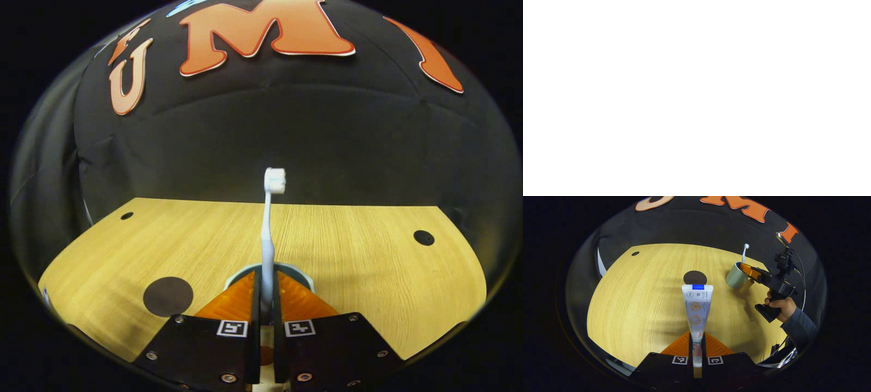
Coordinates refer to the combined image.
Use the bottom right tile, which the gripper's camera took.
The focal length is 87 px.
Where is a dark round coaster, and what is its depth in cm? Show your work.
Pixel: (694, 277)
Edge pixels: (683, 277), (706, 277)
Size in pixels = 706 - 683 = 23 px
Real size ~ 8.5 cm
Distance = focal length * real size / size in pixels = 87 * 8.5 / 23 = 32.2 cm
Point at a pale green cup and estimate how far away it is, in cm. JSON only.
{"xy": [736, 277], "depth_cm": 27.2}
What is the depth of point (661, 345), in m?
0.183
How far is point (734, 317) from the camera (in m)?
0.264
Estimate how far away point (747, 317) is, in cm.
26.8
